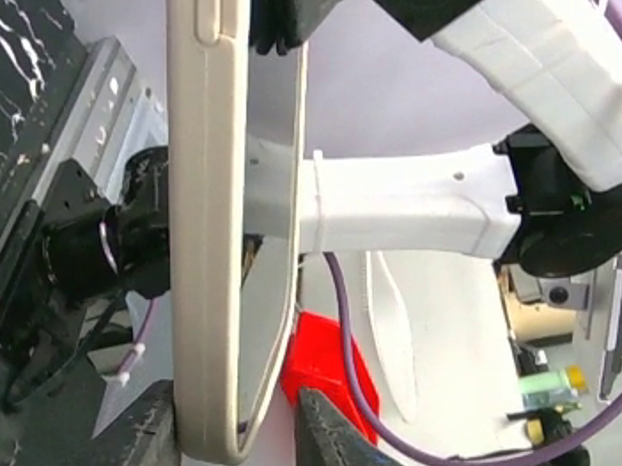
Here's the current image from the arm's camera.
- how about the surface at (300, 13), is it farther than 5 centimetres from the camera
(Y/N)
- Y
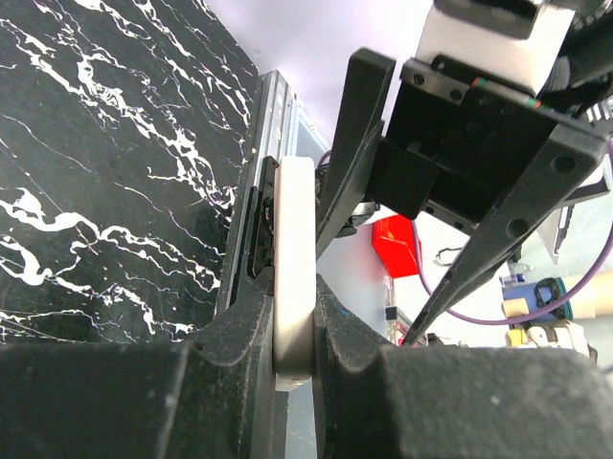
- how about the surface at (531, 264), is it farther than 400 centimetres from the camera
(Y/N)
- N
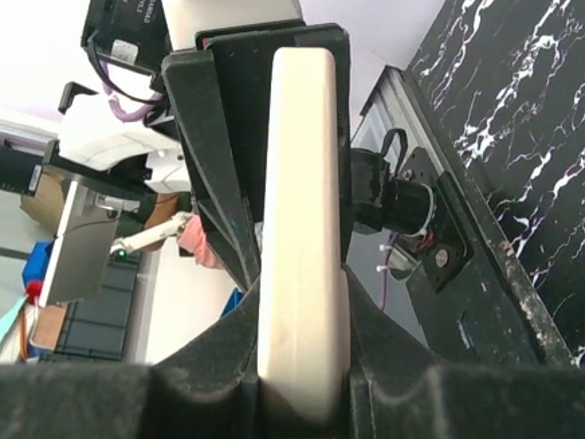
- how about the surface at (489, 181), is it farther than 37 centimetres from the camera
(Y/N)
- Y
